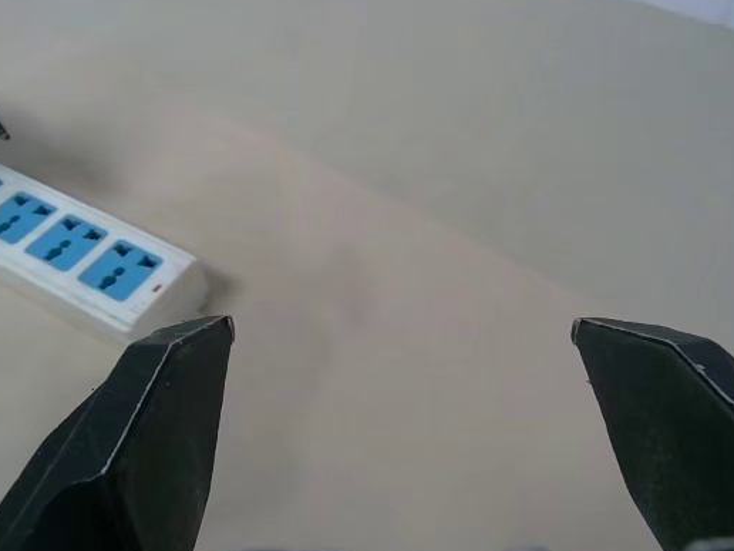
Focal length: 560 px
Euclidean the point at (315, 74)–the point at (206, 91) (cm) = 9.2
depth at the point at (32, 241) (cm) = 31.7
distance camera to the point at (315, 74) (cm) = 48.2
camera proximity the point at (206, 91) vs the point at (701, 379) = point at (701, 379)
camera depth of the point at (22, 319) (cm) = 32.1
